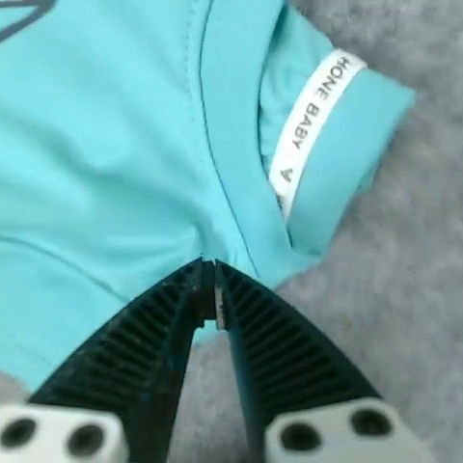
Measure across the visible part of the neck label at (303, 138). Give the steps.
True size: about 4.9 cm
Endpoints: (275, 194), (347, 52)
Apparent size = sqrt((347 - 275)^2 + (194 - 52)^2) = 159 px
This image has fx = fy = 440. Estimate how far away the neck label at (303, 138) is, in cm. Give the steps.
Depth = focal length * true size / apparent size = 440 * 4.9 / 159 = 13.6 cm
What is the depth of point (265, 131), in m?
0.146
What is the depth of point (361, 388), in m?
0.085
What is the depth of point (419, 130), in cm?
15.4
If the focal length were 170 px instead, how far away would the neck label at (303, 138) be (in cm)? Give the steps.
Depth = focal length * true size / apparent size = 170 * 4.9 / 159 = 5.2 cm
